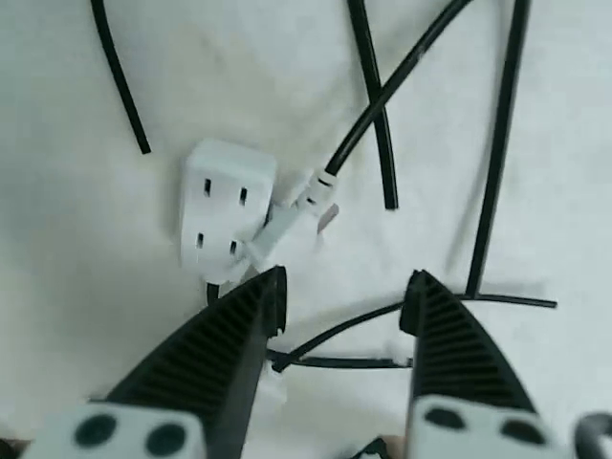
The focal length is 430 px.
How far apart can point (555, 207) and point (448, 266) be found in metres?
0.046

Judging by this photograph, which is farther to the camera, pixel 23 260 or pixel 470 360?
pixel 23 260

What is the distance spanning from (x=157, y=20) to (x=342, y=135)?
0.068 meters

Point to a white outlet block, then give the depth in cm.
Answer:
[225,205], 14.3 cm

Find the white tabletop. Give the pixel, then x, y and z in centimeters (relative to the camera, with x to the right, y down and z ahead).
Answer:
(77, 191), at (-8.9, -1.4, 16.2)

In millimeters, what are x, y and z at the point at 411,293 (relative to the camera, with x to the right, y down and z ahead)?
(27, 18, 120)

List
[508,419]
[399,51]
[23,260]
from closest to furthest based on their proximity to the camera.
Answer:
[508,419] < [399,51] < [23,260]

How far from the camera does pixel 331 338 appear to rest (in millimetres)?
205

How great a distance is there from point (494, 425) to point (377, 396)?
0.164 meters

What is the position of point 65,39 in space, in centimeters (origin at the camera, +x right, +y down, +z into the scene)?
(-7.8, -5.9, 13.4)

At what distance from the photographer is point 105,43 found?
0.132 m

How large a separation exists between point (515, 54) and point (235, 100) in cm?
9.1

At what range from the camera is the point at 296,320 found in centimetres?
19.8

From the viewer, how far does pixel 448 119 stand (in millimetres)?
150

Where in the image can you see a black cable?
[415, 54]

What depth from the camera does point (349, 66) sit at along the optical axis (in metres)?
0.140

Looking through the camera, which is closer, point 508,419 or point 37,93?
point 508,419

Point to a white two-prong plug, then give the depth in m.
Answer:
[298, 209], 0.158 m

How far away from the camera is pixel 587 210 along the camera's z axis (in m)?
0.170

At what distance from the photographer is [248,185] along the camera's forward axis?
0.459 feet

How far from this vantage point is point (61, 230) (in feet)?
0.560
